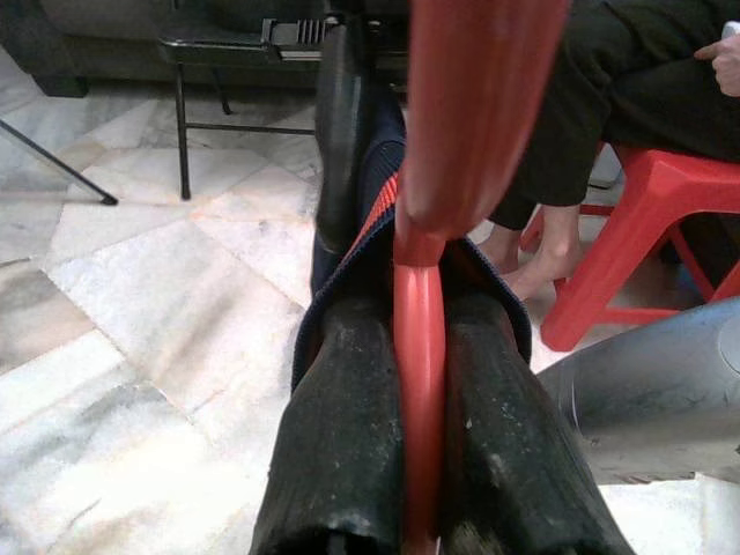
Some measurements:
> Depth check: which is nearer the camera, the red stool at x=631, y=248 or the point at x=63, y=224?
The red stool at x=631, y=248 is closer to the camera.
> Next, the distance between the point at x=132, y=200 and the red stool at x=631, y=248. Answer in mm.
Roughly 1123 mm.
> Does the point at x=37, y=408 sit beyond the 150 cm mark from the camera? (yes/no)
no
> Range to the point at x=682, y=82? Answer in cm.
It's roughly 63.3 cm from the lens.
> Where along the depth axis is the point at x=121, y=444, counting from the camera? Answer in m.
Close to 0.783 m.
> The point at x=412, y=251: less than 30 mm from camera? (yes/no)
no
